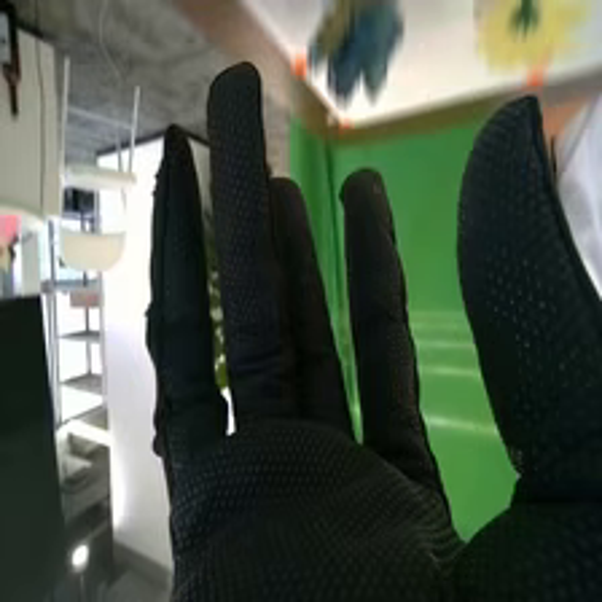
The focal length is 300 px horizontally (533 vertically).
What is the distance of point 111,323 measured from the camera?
2800mm

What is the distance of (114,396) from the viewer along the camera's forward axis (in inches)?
111.03

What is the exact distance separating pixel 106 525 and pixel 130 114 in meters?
2.248

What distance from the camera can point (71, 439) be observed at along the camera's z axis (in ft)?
10.233

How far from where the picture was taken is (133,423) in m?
2.752

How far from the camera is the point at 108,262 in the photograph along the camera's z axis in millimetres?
2402

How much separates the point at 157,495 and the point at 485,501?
2.604 m

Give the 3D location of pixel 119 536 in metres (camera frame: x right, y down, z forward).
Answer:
(-1.762, 1.277, 2.876)

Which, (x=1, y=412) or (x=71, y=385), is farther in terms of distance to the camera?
(x=71, y=385)

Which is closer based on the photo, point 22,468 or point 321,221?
point 22,468

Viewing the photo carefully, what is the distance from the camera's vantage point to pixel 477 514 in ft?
3.469

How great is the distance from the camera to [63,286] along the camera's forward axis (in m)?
3.062

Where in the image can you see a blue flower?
(358, 52)

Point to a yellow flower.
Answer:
[528,30]

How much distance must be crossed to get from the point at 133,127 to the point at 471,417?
102.06 inches

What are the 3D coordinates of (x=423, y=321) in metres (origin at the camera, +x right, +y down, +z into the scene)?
(0.427, 0.045, 1.085)

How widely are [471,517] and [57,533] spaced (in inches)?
47.45

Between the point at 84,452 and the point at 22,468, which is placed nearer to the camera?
the point at 22,468

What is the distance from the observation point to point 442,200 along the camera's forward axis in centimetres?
103.0
